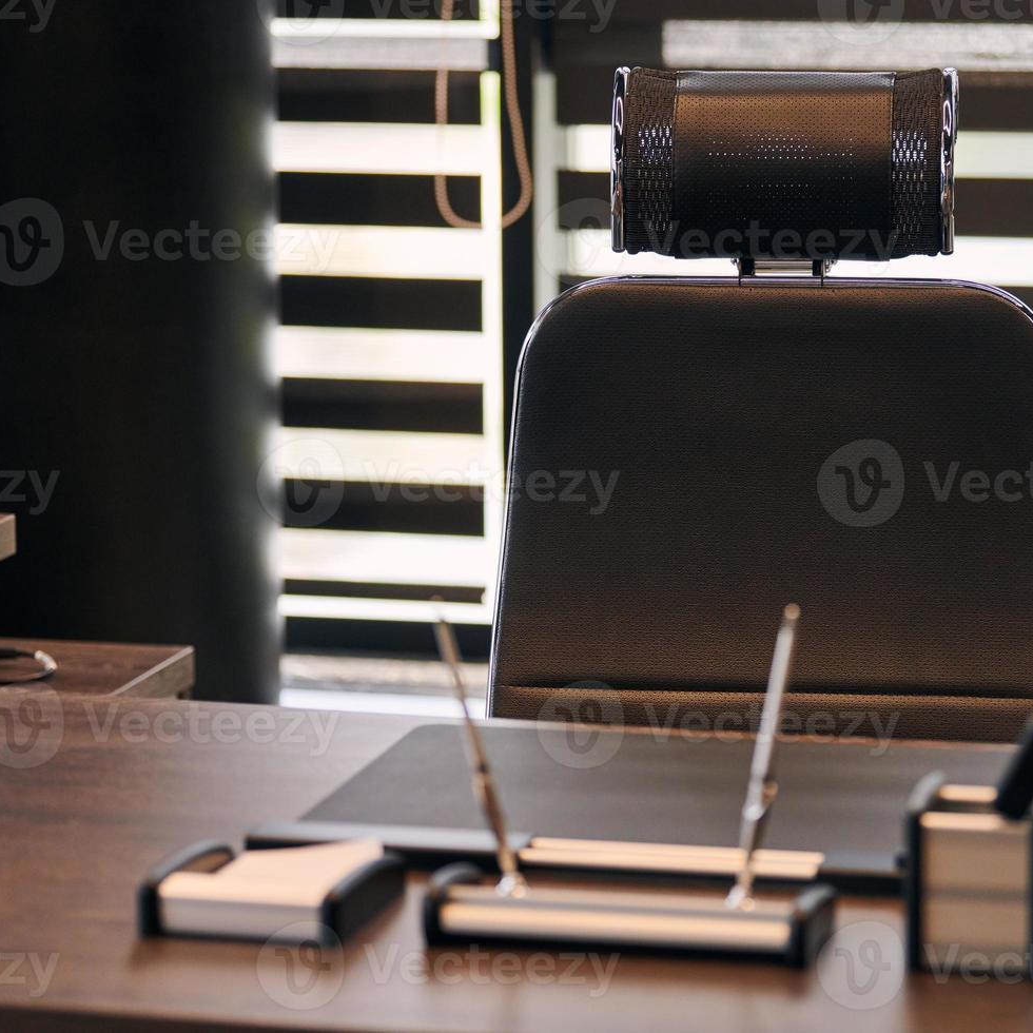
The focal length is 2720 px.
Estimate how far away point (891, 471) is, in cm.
226.5
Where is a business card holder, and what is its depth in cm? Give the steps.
Position in the image: (268, 913)
Edge pixels: (138, 903), (402, 894)
Apparent size = sqrt((402 - 138)**2 + (903 - 894)**2) = 264 px
Physical size ~ 15.1 cm
Depth = focal length * physical size / apparent size = 2720 * 15.1 / 264 = 155.6 cm
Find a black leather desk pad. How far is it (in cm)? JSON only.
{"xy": [713, 793], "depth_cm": 181.9}
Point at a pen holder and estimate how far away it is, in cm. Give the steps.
Position in the image: (982, 881)
Edge pixels: (967, 785), (999, 974)
Apparent size = sqrt((999 - 967)**2 + (974 - 785)**2) = 192 px
Physical size ~ 10.6 cm
Depth = focal length * physical size / apparent size = 2720 * 10.6 / 192 = 150.2 cm
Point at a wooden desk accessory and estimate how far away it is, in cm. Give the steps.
Position in the image: (634, 910)
Edge pixels: (429, 884), (829, 888)
Apparent size = sqrt((829 - 429)**2 + (888 - 884)**2) = 400 px
Physical size ~ 22.8 cm
Depth = focal length * physical size / apparent size = 2720 * 22.8 / 400 = 155.0 cm
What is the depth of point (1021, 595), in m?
2.244
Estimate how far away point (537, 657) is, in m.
2.289
